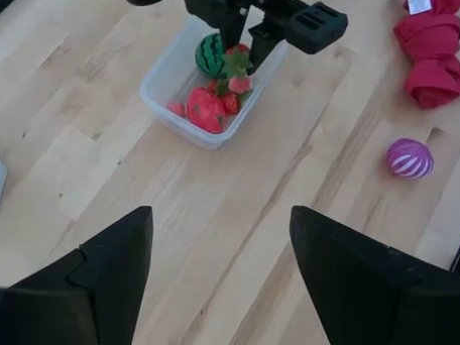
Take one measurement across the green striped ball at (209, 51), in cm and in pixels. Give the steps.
Physical size ≈ 5.2 cm
Edge pixels: (209, 35), (209, 77)
Apparent size = 77 - 35 = 42 px
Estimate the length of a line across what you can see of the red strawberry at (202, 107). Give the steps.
Physical size ≈ 5.3 cm
Edge pixels: (189, 101), (226, 120)
Apparent size = √((226 - 189)² + (120 - 101)²) = 42 px
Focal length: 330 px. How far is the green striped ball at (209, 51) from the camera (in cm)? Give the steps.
Distance from the camera = focal length × physical size / apparent size = 330 × 5.2 / 42 = 40.9 cm
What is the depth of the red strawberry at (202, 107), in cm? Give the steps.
Distance from the camera = focal length × physical size / apparent size = 330 × 5.3 / 42 = 41.6 cm
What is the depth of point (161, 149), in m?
0.44
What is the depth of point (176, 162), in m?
0.43
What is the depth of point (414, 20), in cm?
46.8
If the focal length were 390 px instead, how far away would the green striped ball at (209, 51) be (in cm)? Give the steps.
Distance from the camera = focal length × physical size / apparent size = 390 × 5.2 / 42 = 48.3 cm
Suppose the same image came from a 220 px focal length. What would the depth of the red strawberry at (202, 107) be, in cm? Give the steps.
Distance from the camera = focal length × physical size / apparent size = 220 × 5.3 / 42 = 27.8 cm
